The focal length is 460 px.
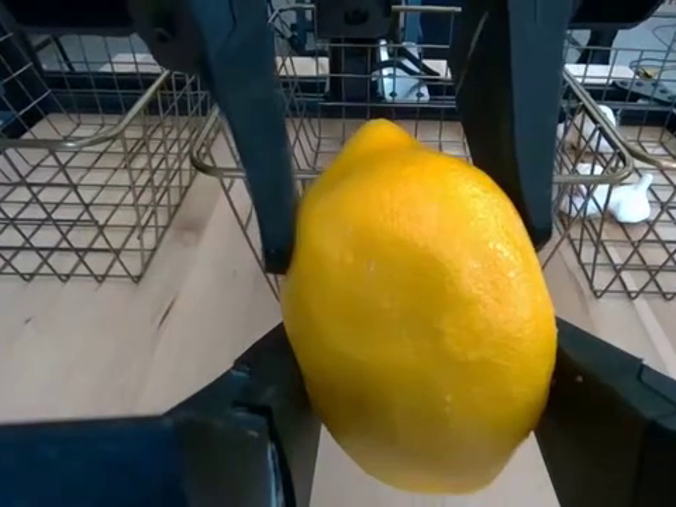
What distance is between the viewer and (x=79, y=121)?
53.3 centimetres

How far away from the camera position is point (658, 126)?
1.640 feet

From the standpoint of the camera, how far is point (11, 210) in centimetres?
40.8

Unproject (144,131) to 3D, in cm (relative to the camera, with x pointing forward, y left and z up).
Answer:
(30.6, 12.5, 7.9)

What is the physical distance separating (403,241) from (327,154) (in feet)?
1.35

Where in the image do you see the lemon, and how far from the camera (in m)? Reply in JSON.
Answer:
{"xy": [383, 130], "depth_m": 0.088}

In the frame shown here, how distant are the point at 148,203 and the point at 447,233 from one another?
386 millimetres

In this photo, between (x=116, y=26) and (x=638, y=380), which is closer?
(x=638, y=380)

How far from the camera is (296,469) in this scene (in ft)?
0.25

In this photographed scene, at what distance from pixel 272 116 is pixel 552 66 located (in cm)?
5.2

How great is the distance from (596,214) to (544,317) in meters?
0.36

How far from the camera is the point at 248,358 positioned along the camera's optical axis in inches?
3.15

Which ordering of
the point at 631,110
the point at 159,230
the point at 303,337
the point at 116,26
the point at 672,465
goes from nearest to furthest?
the point at 672,465 → the point at 303,337 → the point at 116,26 → the point at 159,230 → the point at 631,110

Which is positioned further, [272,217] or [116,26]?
[116,26]

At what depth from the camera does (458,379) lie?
0.226ft

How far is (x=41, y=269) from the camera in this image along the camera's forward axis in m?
0.35

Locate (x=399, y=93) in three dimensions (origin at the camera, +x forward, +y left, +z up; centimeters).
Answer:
(52.5, -7.1, 18.5)

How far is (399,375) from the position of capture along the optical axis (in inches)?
2.80
